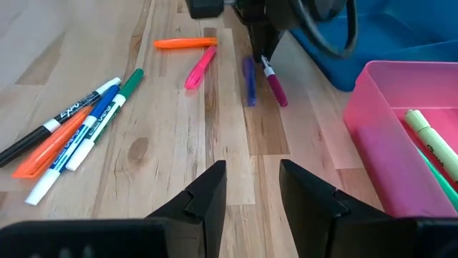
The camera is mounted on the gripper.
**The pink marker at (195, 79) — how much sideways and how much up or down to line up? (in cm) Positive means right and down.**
(-5.8, -1.3)

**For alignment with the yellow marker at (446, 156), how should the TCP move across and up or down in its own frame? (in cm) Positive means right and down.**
(21.1, 5.6)

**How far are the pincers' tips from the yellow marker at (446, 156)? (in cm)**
24.9

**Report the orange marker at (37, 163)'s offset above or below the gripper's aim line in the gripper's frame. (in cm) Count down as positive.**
4.3

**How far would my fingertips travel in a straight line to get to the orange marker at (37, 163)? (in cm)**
20.4

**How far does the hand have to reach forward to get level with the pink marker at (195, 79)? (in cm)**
19.0

